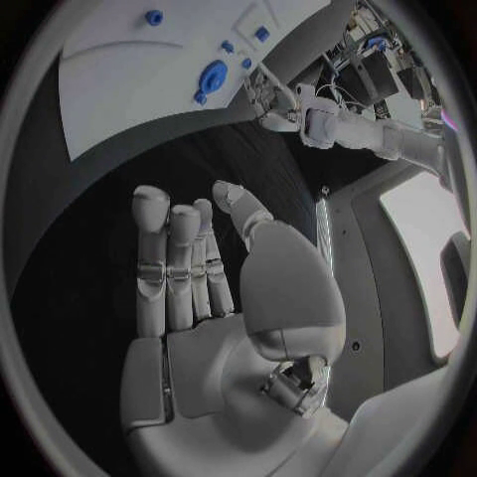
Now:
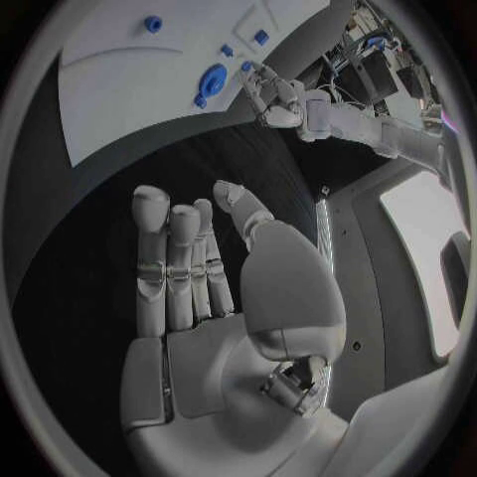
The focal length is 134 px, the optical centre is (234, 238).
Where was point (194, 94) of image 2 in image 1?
[194, 91]
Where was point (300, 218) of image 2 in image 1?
[300, 218]
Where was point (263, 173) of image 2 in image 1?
[263, 172]
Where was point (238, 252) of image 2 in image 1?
[238, 252]
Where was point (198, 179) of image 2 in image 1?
[197, 177]
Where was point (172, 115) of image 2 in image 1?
[172, 111]
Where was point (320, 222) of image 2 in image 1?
[320, 221]
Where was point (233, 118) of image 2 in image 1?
[232, 116]
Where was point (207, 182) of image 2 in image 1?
[206, 181]
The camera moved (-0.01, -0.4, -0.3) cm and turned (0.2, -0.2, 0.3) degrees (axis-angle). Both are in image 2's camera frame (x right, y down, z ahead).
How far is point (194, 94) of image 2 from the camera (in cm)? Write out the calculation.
Same point in image 1: (194, 91)
Lens distortion: too large to triangulate
Depth ≈ 19.1 cm
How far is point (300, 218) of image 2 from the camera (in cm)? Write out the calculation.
Same point in image 1: (300, 218)
Lens distortion: too large to triangulate
Depth ≈ 173.7 cm
